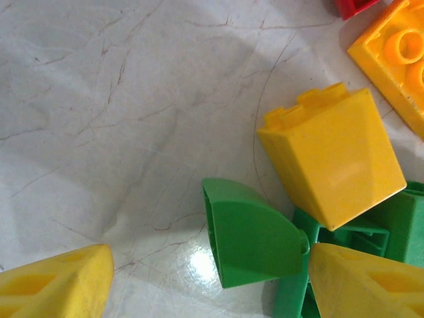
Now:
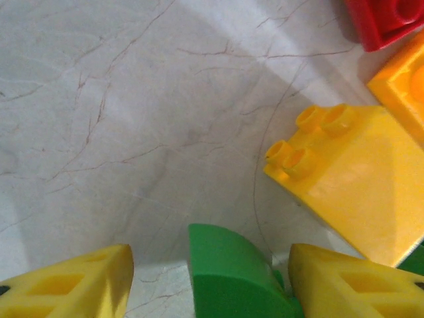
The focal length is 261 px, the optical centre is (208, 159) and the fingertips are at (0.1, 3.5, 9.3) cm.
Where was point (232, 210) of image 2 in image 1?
[235, 163]
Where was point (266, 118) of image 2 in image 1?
[262, 81]
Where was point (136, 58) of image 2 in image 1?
[151, 29]
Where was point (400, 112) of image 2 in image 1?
[375, 73]
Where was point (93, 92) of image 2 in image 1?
[114, 58]
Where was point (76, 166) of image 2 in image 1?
[99, 123]
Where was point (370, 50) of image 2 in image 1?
[346, 18]
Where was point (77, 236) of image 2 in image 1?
[99, 186]
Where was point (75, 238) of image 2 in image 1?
[97, 188]
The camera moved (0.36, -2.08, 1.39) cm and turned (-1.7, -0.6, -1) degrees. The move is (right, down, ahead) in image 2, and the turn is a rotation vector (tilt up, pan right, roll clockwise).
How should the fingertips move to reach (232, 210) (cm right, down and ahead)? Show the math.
Match in image 1: (235, 163)
Lens distortion: small
With the camera's turn undone = (235, 163) rotated by (1.7, 0.6, 1) degrees = (238, 156)
Shift in y = 156 − 210 = -54 px
Pixels from centre = 156 − 159 = -3 px
Depth = (focal length × move down − pixels from centre × move ahead) ÷ shift = (261 × (-2.08) − (-3) × 1.39) ÷ (-54) = (-542.88 − (-4.17)) ÷ (-54) = -538.71 ÷ (-54) = 10.0 cm
Right of the camera = (x − centre x) × depth ÷ focal length = (232 − 208) × 10.0 ÷ 261 = 0.9 cm
Down from the camera = (y − centre y) × depth ÷ focal length = (210 − 159) × 10.0 ÷ 261 = 2.0 cm
Offset = (right, down, depth) − fingertips = (0.9, 2.0, 10.0) − (0.1, 3.5, 9.3) = (0.8, -1.5, 0.7) cm
Between the fingers? maybe
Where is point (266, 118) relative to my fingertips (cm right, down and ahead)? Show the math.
Match in image 1: (262, 81)
Lens distortion: small
With the camera's turn undone = (262, 81) rotated by (1.7, 0.6, 1) degrees = (267, 73)
Shift in y = 73 − 118 = -45 px
Pixels from centre = 73 − 159 = -86 px
Depth = (focal length × move down − pixels from centre × move ahead) ÷ shift = (261 × (-2.08) − (-86) × 1.39) ÷ (-45) = (-542.88 − (-119.54)) ÷ (-45) = -423.34 ÷ (-45) = 9.4 cm
Right of the camera = (x − centre x) × depth ÷ focal length = (266 − 208) × 9.4 ÷ 261 = 2.1 cm
Down from the camera = (y − centre y) × depth ÷ focal length = (118 − 159) × 9.4 ÷ 261 = -1.5 cm
Offset = (right, down, depth) − fingertips = (2.1, -1.5, 9.4) − (0.1, 3.5, 9.3) = (2.0, -5.0, 0.1) cm
Between the fingers? no
